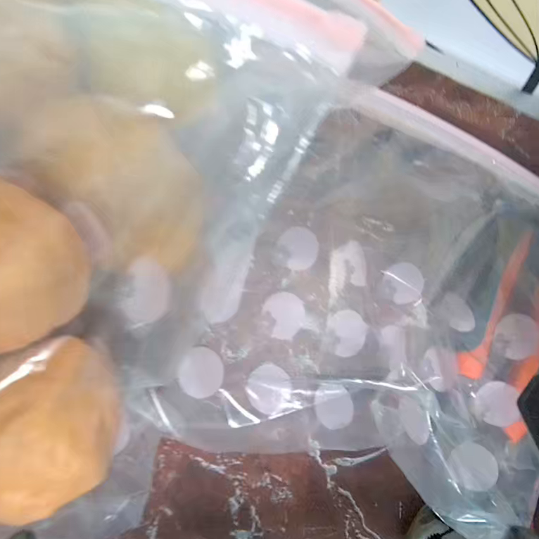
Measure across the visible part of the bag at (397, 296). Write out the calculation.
Real size: about 20.2 cm
Endpoints: (344, 448), (457, 130)
Size in pixels = sqrt((457 - 344)^2 + (448 - 130)^2) = 337 px
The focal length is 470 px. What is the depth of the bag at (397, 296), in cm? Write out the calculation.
Depth = focal length * real size / size in pixels = 470 * 20.2 / 337 = 28.2 cm
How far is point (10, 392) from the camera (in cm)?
15.5
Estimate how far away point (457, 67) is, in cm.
36.5
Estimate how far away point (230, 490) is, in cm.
24.6
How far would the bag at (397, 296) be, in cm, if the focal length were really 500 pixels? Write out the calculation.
Depth = focal length * real size / size in pixels = 500 * 20.2 / 337 = 30.0 cm
